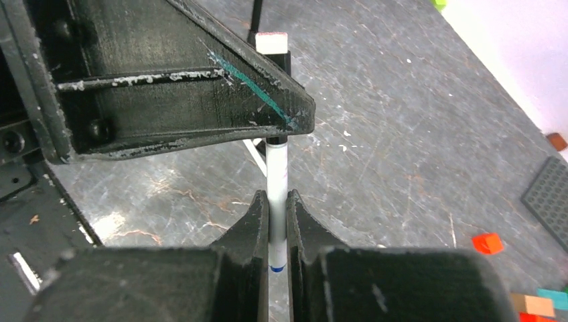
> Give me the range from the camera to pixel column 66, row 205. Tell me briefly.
About 0.331 m.
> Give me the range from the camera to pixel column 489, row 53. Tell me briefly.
About 0.568 m.
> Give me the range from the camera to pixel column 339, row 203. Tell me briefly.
About 0.412 m.
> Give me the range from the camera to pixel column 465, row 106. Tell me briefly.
About 0.521 m.
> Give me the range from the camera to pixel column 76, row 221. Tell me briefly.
About 0.328 m.
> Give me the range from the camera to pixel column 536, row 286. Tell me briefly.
About 0.457 m.
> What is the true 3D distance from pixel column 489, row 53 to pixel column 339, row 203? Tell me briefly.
Approximately 0.456 m.
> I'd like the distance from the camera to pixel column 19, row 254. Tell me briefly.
Roughly 0.306 m.
